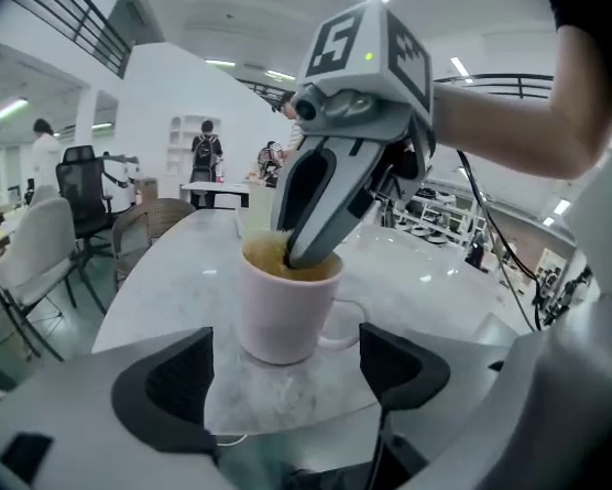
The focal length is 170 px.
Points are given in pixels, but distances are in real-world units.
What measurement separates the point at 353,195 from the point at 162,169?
3636mm

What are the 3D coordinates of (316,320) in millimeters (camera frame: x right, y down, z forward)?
(9, 61, 127)

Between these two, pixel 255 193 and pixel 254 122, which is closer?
pixel 255 193

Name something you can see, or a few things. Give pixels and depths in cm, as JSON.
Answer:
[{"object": "cup", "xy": [281, 307], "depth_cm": 11.4}]

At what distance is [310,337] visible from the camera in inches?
4.87

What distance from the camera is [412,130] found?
105 mm

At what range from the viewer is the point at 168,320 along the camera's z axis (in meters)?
0.131

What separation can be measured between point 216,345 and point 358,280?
0.858ft

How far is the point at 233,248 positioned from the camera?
0.321m

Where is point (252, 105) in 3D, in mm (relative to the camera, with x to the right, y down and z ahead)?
(-1002, -2820, 2648)

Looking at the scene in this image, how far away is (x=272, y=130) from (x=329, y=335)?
3.858m

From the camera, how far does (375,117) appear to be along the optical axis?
109 mm

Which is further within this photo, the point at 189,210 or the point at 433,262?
the point at 189,210

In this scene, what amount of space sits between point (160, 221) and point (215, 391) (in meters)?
1.172

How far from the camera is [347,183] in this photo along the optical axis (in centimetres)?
11.6

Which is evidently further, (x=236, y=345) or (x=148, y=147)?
(x=148, y=147)

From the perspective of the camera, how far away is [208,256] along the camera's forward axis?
10.56 inches

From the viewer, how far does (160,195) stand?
7.733ft
